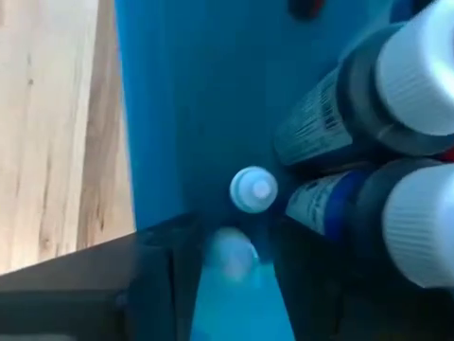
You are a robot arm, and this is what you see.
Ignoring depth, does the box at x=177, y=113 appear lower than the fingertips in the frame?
no
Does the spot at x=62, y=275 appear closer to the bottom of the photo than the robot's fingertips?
yes
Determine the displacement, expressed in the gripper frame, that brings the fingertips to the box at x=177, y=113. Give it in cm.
left 2.7, up 2.9, forward 5.7
